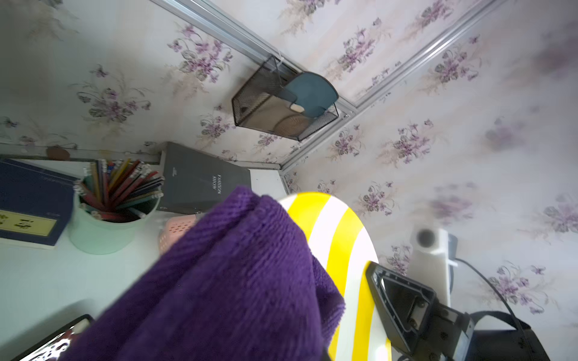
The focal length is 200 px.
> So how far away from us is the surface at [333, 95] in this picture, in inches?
20.8 inches
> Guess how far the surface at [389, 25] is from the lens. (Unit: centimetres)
51.9 centimetres
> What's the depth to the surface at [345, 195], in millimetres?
836 millimetres
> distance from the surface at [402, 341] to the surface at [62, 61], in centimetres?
57.0 centimetres
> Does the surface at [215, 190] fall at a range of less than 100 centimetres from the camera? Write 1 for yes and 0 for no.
1
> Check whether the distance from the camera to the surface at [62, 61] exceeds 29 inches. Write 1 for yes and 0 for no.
0
